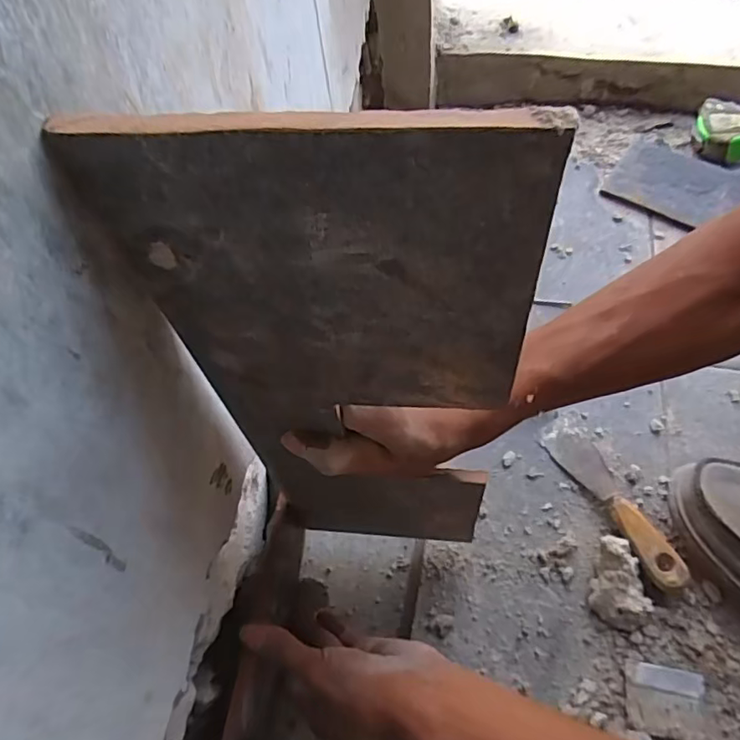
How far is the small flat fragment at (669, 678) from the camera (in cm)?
40.6
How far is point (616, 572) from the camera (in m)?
0.423
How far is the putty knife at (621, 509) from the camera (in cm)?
46.9
